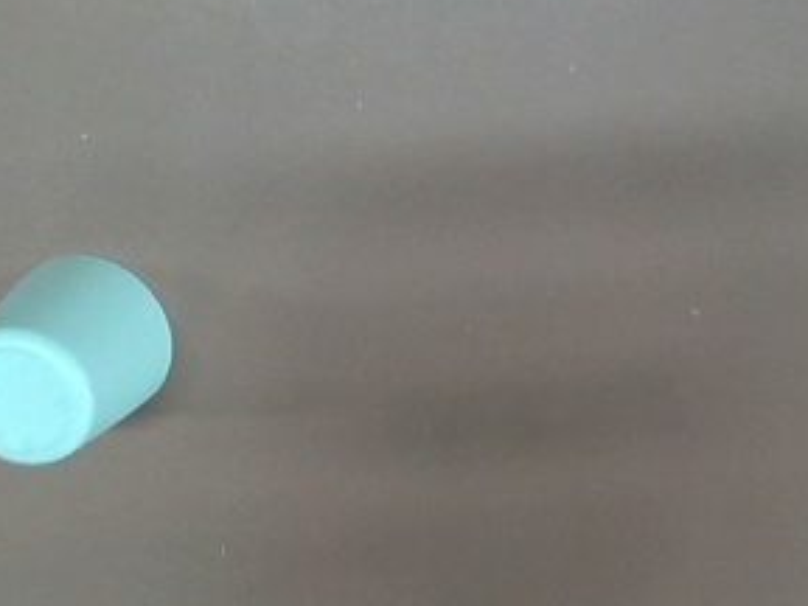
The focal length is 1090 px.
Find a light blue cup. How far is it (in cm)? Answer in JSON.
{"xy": [71, 352], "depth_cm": 41.6}
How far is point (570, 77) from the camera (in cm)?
44.5
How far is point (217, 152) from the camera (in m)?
0.458
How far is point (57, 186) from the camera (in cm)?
46.4
